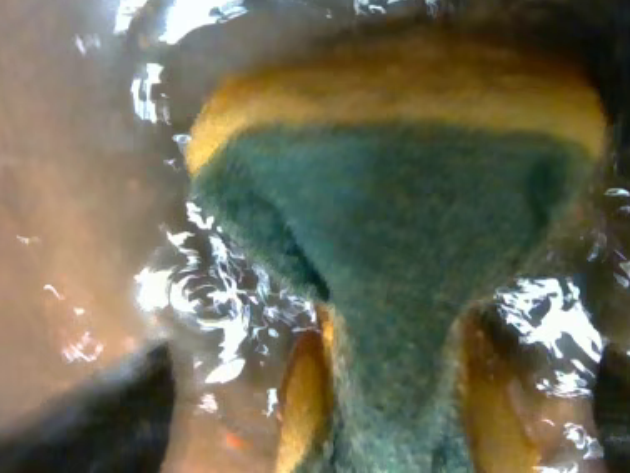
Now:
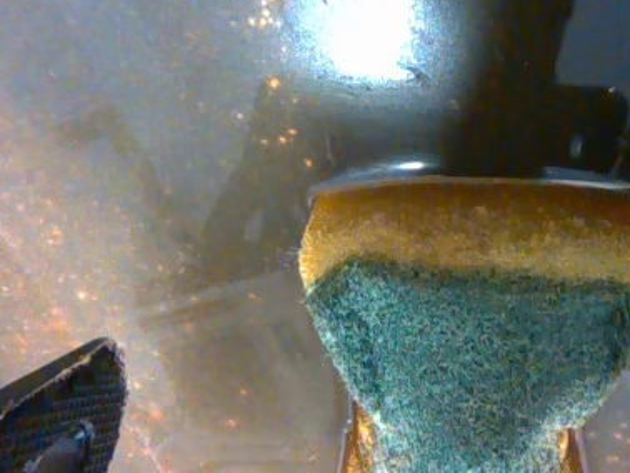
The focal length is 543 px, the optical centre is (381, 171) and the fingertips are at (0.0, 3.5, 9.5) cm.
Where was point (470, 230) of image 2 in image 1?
[380, 89]
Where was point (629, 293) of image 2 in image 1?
[555, 144]
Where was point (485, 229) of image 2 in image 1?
[392, 84]
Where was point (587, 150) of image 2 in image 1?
[520, 0]
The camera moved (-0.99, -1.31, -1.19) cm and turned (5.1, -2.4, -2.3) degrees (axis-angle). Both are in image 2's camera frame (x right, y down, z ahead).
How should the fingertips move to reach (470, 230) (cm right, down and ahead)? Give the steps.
Same point in image 1: (380, 89)
Lens distortion: small
Corrected for the turn = (380, 89) rotated by (-5.1, 2.4, 2.3) degrees = (405, 138)
Parallax in y = 138 - 230 = -92 px
Pixels from centre = 138 - 171 = -33 px
Depth = (focal length × move down - pixels from centre × move ahead) / parallax = (543 × (-1.31) - (-33) × (-1.19)) / (-92) = (-711.33 - 39.27) / (-92) = -750.6 / (-92) = 8.2 cm
Right of the camera = (x - centre x) × depth / focal length = (470 - 381) × 8.2 / 543 = 1.3 cm
Down from the camera = (y - centre y) × depth / focal length = (230 - 171) × 8.2 / 543 = 0.9 cm
From the fingertips = (right, down, depth) - fingertips = (1.3, 0.9, 8.2) - (0.0, 3.5, 9.5) = (1.3, -2.6, -1.3) cm
Between the fingers? no
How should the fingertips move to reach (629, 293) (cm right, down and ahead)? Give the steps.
Same point in image 1: (555, 144)
Lens distortion: small
Corrected for the turn = (555, 144) rotated by (-5.1, 2.4, 2.3) degrees = (580, 200)
Parallax in y = 200 - 293 = -93 px
Pixels from centre = 200 - 171 = 29 px
Depth = (focal length × move down - pixels from centre × move ahead) / parallax = (543 × (-1.31) - 29 × (-1.19)) / (-93) = (-711.33 - (-34.51)) / (-93) = -676.82 / (-93) = 7.3 cm
Right of the camera = (x - centre x) × depth / focal length = (629 - 381) × 7.3 / 543 = 3.3 cm
Down from the camera = (y - centre y) × depth / focal length = (293 - 171) × 7.3 / 543 = 1.6 cm
From the fingertips = (right, down, depth) - fingertips = (3.3, 1.6, 7.3) - (0.0, 3.5, 9.5) = (3.3, -1.9, -2.2) cm
Between the fingers? no
